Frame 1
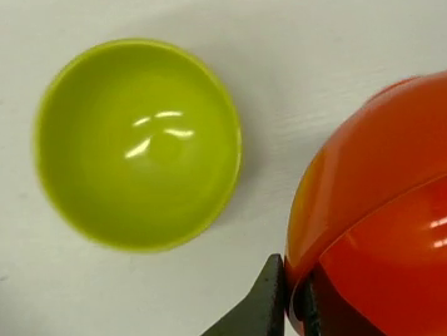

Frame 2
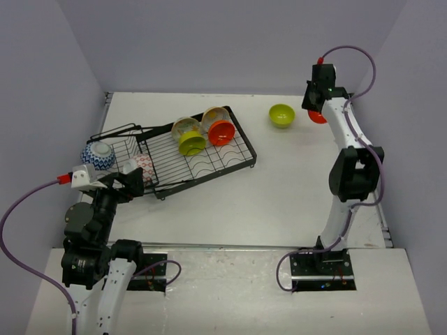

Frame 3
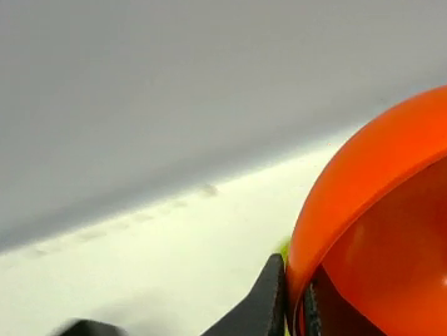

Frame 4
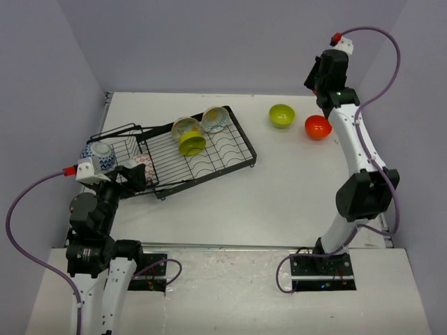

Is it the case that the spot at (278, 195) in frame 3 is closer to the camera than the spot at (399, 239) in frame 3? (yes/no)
No.
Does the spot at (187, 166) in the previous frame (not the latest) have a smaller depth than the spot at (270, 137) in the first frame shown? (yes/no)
No.
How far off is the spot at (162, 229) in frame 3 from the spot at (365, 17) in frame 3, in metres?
0.302
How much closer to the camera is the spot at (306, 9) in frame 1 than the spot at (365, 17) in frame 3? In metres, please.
0.092
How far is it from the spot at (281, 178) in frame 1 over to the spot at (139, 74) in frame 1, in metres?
0.104
